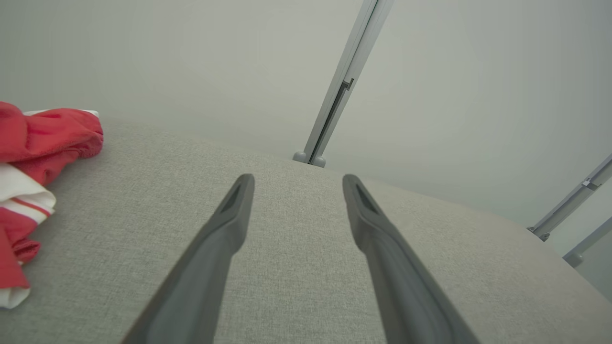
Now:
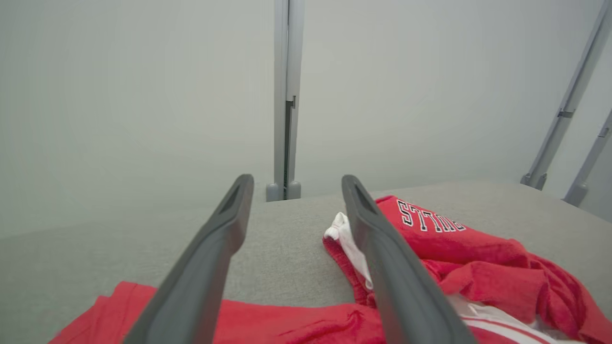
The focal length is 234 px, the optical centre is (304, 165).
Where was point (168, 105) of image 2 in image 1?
[239, 48]
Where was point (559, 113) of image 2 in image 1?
[584, 183]
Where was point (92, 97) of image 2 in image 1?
[176, 17]
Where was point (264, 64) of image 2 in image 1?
[338, 40]
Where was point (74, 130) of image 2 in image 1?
[149, 41]
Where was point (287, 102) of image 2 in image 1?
[343, 83]
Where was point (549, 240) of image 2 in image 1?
[539, 276]
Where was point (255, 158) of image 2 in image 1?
[295, 123]
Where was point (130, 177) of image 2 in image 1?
[182, 101]
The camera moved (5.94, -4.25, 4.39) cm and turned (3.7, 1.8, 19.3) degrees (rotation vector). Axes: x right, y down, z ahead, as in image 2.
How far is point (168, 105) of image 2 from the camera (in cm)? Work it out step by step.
Same point in image 1: (239, 48)
Lens distortion: small
Corrected for the turn = (239, 48) rotated by (-3.7, -1.8, -19.3) degrees = (201, 93)
Shift in x = 201 - 168 = 33 px
Pixels from centre = 201 - 304 = -103 px
Depth = (focal length · move right - pixels from centre · move ahead) / shift = (234 · 5.94 - (-103) · 4.39) / 33 = (1389.96 - (-452.17)) / 33 = 1842.13 / 33 = 55.8 cm
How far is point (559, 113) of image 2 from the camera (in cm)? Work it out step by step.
Same point in image 1: (584, 183)
Lens distortion: too large to triangulate
Depth ≈ 86.7 cm
